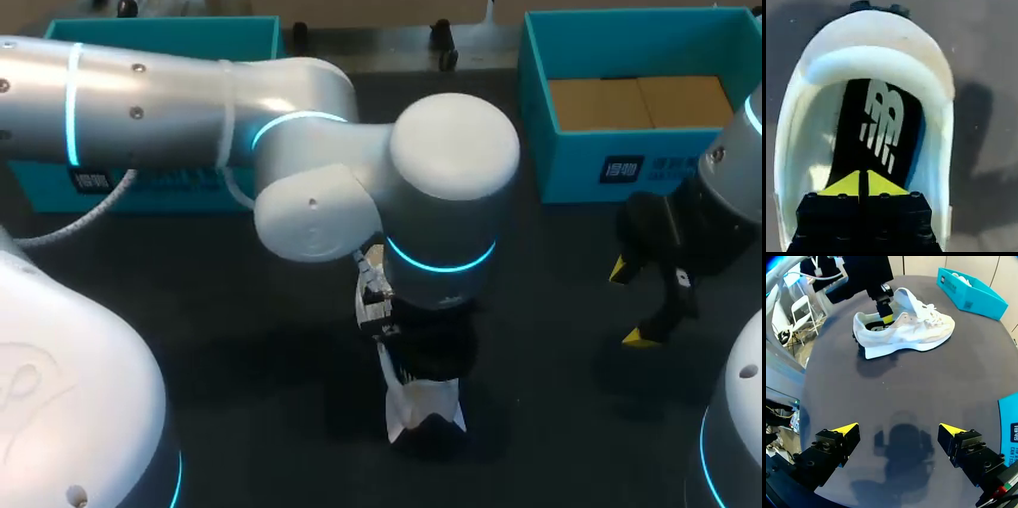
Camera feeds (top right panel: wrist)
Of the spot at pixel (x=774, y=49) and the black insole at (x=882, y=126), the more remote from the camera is the spot at pixel (x=774, y=49).
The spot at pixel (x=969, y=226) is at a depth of 0.24 m.
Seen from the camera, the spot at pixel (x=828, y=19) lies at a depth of 0.15 m.
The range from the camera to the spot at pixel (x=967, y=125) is 0.19 m.
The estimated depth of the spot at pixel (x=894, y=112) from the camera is 0.13 m.
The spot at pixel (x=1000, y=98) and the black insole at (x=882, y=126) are 0.13 m apart.
